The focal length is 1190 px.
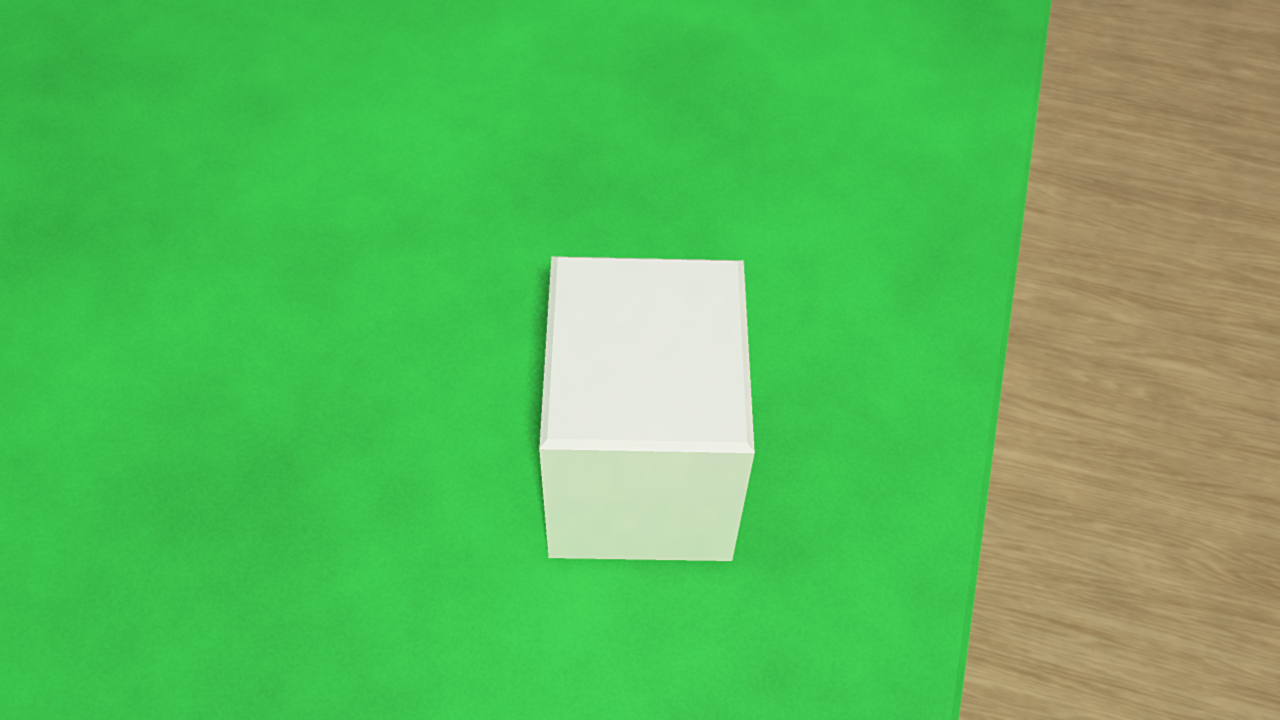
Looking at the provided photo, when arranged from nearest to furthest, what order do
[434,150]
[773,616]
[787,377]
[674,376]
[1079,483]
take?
[674,376] → [773,616] → [787,377] → [434,150] → [1079,483]

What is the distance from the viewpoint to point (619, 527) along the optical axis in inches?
9.74

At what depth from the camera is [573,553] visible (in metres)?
0.258

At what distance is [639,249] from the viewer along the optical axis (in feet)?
1.024

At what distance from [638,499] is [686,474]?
0.014m

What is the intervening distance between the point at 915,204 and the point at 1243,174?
1164mm

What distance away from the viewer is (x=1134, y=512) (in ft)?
3.506

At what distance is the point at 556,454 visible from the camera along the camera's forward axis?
223 mm

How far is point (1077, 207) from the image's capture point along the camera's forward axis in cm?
127.9

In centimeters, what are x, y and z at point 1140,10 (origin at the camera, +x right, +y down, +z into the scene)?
(61.9, -43.2, 147.0)

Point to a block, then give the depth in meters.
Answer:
[645,408], 0.225 meters

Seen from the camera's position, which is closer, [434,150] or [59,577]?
[59,577]

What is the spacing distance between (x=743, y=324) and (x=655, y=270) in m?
0.022

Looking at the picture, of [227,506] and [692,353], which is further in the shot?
[227,506]

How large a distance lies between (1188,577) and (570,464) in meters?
0.960

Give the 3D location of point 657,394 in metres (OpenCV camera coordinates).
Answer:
(0.003, 0.007, 0.227)

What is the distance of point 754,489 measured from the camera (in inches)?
10.72

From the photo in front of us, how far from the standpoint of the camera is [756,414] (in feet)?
0.931
